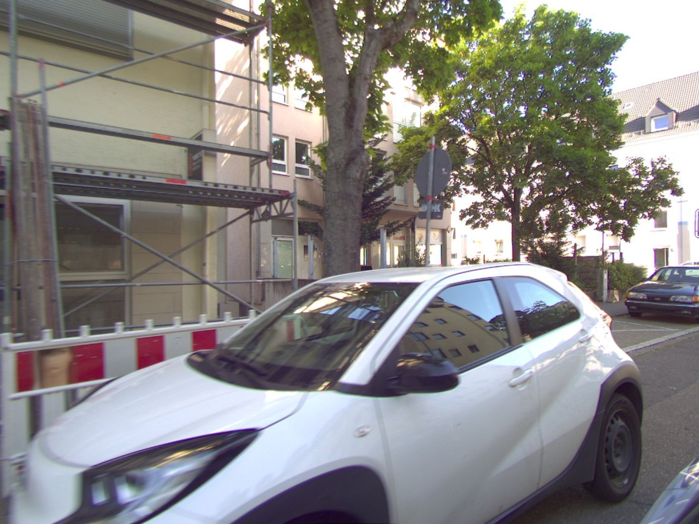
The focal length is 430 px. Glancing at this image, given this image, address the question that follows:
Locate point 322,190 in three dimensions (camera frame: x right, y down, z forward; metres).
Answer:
(-1.15, -2.88, 18.11)

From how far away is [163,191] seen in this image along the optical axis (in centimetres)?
582

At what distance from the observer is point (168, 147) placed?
6.77 metres

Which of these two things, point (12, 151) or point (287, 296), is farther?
point (12, 151)

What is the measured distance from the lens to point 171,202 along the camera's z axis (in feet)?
22.2

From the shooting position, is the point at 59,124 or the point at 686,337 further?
the point at 686,337

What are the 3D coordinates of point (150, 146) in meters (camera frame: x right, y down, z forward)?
(-3.05, -1.70, 6.61)

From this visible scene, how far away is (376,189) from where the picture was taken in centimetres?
1581

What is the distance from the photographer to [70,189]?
5.57 m

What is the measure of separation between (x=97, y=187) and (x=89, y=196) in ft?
2.90

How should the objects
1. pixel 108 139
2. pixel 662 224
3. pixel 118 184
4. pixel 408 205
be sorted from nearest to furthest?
pixel 118 184
pixel 108 139
pixel 408 205
pixel 662 224

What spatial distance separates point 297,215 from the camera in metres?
5.85

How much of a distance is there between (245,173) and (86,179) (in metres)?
12.4

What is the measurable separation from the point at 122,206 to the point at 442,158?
4731mm

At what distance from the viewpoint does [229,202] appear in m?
6.83

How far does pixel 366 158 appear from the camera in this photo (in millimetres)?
5994

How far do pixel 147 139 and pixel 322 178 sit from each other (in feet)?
40.2

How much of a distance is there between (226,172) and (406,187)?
8.12m

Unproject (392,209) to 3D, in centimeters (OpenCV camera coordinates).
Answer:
(205, -239, 2058)

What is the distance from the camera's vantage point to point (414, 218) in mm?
21961

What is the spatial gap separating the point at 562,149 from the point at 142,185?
44.8 ft

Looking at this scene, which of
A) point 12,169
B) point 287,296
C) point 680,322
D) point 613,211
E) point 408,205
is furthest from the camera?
point 408,205

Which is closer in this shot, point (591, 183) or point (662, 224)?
point (591, 183)
